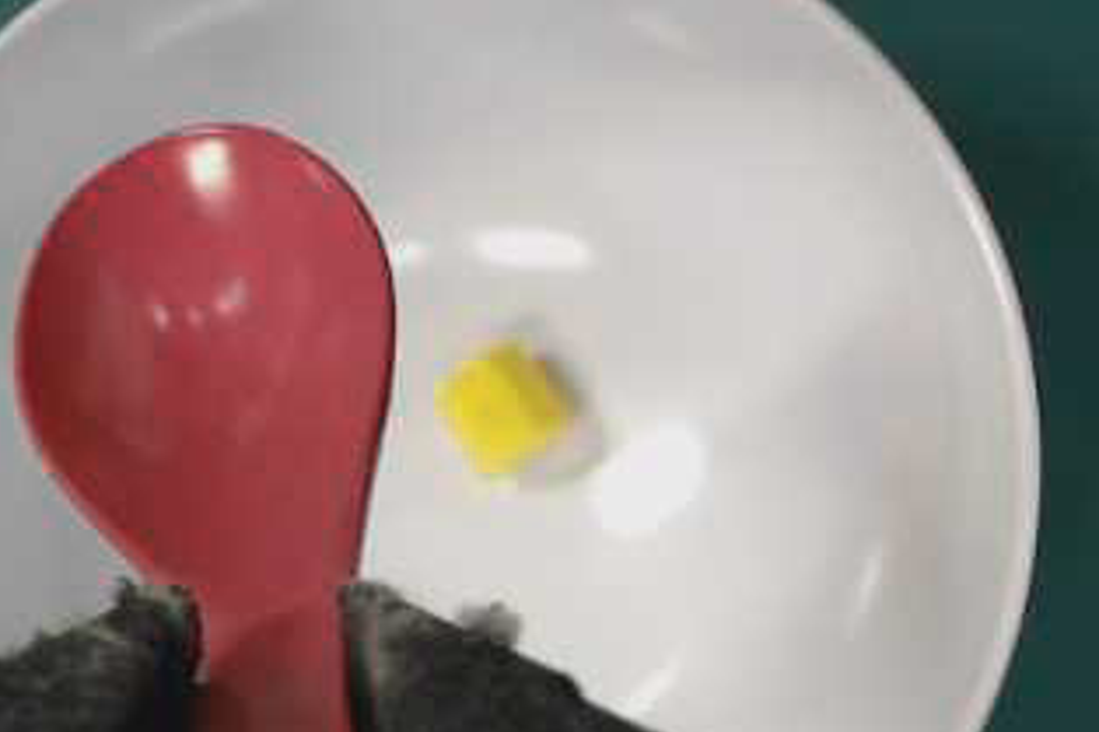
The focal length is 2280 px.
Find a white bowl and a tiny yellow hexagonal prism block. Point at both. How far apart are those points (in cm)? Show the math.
White bowl: at (621, 145), depth ~ 30.7 cm
Tiny yellow hexagonal prism block: at (505, 408), depth ~ 31.7 cm
Gap in the image plane ~ 3.8 cm
Depth gap = 31.7 - 30.7 = 1.0 cm
Straight-line distance = sqrt(gap in the image plane**2 + depth gap**2) = sqrt(3.8**2 + 1.0**2) = 3.9 cm
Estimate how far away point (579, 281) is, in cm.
32.3
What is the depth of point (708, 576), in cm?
30.9
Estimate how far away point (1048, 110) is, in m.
0.325
